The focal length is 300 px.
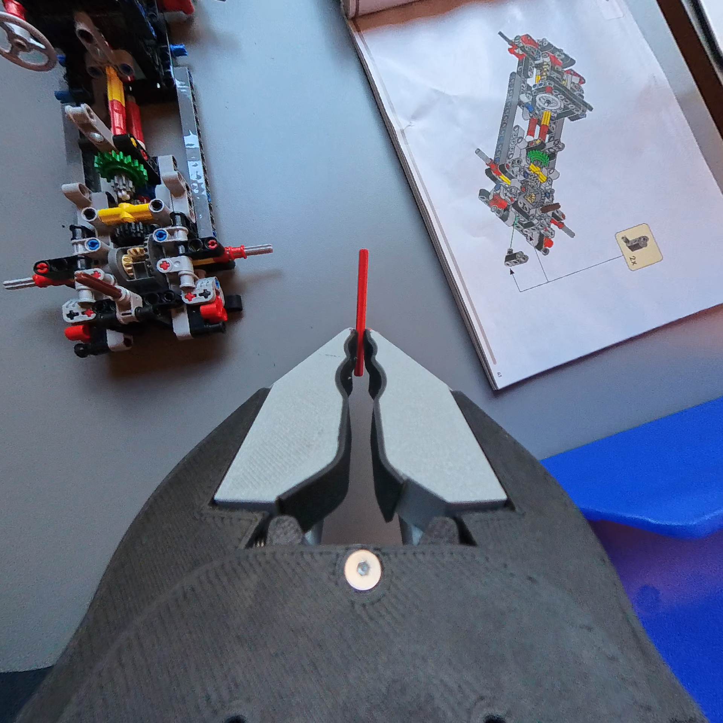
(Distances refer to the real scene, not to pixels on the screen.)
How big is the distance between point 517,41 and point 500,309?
185 millimetres

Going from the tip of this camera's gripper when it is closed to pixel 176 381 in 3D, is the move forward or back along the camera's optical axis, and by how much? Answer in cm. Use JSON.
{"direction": "forward", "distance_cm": 1.9}

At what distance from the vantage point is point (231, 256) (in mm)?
164

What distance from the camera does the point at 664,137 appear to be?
204 millimetres

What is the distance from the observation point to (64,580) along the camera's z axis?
0.16 meters

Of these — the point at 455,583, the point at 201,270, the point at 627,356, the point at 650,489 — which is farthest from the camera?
the point at 627,356

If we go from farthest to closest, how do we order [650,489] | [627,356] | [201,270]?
1. [627,356]
2. [201,270]
3. [650,489]

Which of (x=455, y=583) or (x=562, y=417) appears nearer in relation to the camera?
(x=455, y=583)

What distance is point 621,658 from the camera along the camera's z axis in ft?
0.14

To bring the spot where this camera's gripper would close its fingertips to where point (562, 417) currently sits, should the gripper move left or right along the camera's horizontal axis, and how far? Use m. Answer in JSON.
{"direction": "right", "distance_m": 0.124}

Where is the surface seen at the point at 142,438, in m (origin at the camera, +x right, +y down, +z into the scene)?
(-0.121, 0.042, 0.168)

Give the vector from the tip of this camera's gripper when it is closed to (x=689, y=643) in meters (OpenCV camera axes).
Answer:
(0.191, 0.178, 0.024)

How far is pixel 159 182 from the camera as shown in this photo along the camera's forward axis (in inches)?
6.82

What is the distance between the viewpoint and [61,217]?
17.6 cm

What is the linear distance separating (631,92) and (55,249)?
379 mm

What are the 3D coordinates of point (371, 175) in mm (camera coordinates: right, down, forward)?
(7, -118, 193)

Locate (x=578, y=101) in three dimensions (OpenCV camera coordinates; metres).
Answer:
(0.145, -0.174, 0.203)

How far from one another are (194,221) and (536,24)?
264 millimetres

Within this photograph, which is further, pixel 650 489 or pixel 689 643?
pixel 689 643

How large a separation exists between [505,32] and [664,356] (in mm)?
239

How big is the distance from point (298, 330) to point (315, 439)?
11.2 cm

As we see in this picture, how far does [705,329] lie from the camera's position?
198mm

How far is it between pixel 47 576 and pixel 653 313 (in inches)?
14.87

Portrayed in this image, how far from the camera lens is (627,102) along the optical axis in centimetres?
20.5

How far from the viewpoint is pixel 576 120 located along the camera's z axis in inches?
7.92

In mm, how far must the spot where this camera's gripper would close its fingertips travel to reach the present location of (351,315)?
34
